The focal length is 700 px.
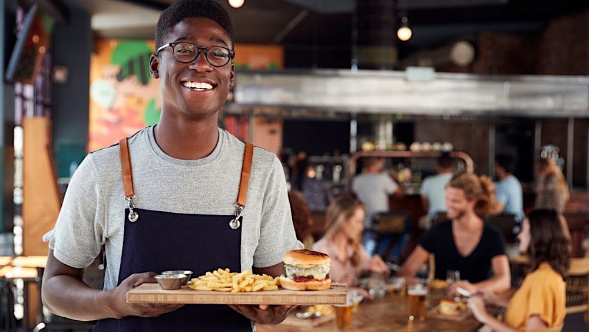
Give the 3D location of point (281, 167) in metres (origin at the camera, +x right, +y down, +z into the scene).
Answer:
(-0.03, 0.00, 1.57)

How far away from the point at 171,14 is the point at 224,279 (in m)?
0.55

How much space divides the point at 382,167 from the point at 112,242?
829 centimetres

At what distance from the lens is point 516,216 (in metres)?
7.13

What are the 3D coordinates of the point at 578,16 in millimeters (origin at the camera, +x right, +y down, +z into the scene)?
(4602, -2418, 11352)

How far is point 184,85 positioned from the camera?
1392 mm

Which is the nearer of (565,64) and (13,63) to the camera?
(13,63)

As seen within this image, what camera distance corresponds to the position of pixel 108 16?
458 inches

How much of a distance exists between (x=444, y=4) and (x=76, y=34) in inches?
233

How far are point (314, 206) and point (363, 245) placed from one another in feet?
2.85

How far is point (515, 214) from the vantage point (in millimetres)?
7168

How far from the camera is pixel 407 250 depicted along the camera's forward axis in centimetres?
864

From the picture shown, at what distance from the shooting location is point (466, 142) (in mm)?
13617

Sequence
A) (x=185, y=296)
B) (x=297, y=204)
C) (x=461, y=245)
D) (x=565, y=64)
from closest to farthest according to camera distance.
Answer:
1. (x=185, y=296)
2. (x=297, y=204)
3. (x=461, y=245)
4. (x=565, y=64)

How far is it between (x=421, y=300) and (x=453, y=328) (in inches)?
8.2

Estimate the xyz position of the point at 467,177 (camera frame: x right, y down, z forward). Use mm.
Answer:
(1148, 78, 4645)

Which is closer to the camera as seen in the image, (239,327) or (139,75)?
(239,327)

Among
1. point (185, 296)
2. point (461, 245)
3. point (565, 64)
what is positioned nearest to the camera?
point (185, 296)

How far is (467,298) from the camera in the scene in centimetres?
355

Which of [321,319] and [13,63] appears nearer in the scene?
[321,319]

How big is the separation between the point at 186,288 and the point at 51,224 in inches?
126

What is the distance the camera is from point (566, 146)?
11539mm

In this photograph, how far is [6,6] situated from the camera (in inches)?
304
